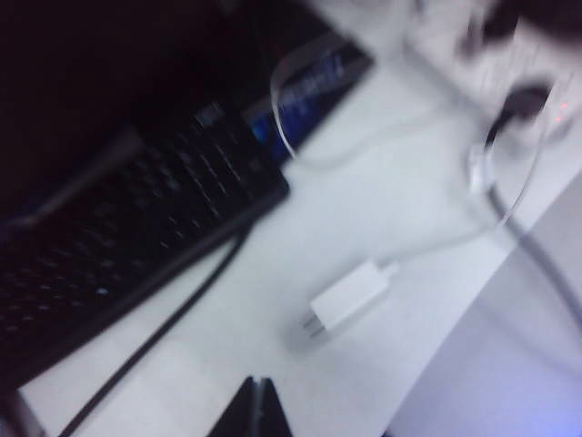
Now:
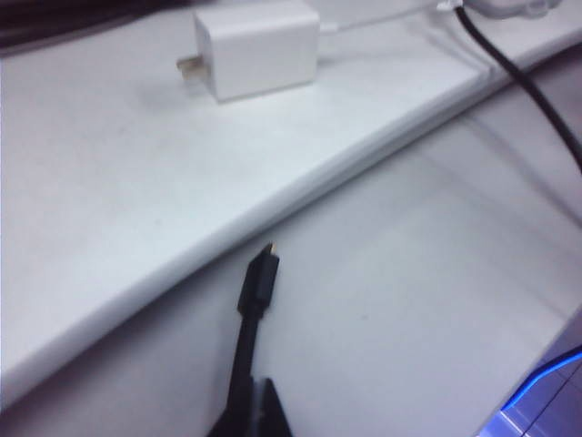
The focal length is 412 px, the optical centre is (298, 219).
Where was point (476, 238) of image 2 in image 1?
[512, 385]
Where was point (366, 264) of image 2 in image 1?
[442, 424]
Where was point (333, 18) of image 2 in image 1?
[383, 208]
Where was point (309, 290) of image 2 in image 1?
out of view
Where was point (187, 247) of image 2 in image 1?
out of view
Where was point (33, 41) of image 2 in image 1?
[193, 301]
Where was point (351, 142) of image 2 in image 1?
[422, 364]
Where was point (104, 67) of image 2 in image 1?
[247, 317]
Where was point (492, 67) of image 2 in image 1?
[514, 246]
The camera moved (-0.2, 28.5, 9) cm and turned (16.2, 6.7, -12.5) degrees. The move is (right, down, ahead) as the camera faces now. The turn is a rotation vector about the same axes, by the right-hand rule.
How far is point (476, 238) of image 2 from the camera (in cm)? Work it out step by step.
Same point in image 1: (512, 385)
Lens distortion: small
With the camera's turn undone = (512, 385) rotated by (-16.2, -6.7, 12.5) degrees = (429, 575)
Parallax in y = 575 − 238 = 337 px
Pixels from centre = 575 − 219 = 356 px
Depth = (focal length × move down − pixels from centre × move ahead) / parallax = (412 × 28.5 − 356 × 9) / 337 = (11742 − 3204) / 337 = 8538 / 337 = 25.3 cm
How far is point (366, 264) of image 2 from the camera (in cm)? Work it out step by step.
Same point in image 1: (442, 424)
Lens distortion: small
With the camera's turn undone = (442, 424) rotated by (-16.2, -6.7, 12.5) degrees = (345, 617)
Parallax in y = 617 − 264 = 353 px
Pixels from centre = 617 − 219 = 398 px
Depth = (focal length × move down − pixels from centre × move ahead) / parallax = (412 × 28.5 − 398 × 9) / 353 = (11742 − 3582) / 353 = 8160 / 353 = 23.1 cm
